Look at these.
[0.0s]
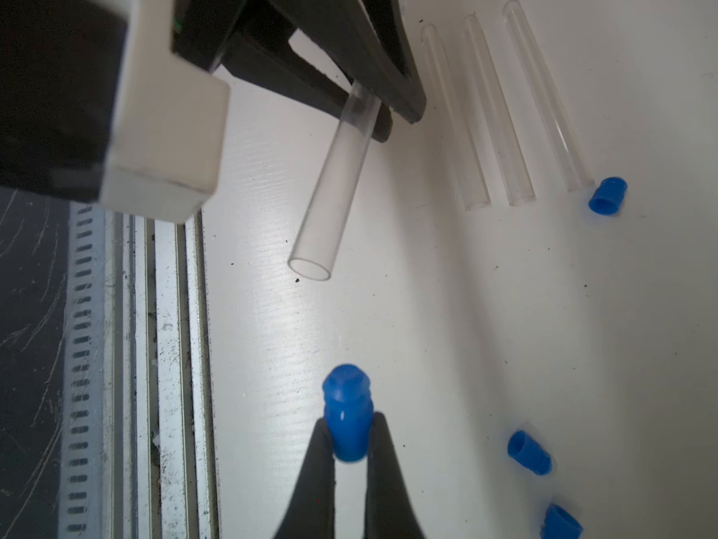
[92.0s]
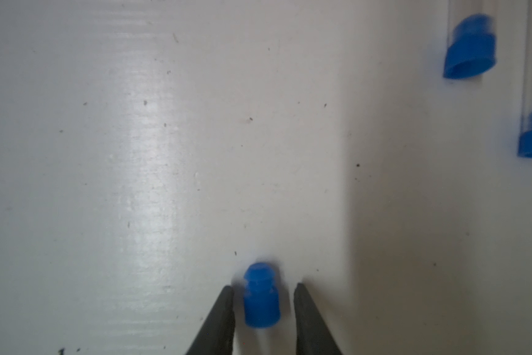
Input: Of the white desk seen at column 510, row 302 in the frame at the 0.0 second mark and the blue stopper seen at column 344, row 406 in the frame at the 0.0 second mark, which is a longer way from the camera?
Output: The white desk.
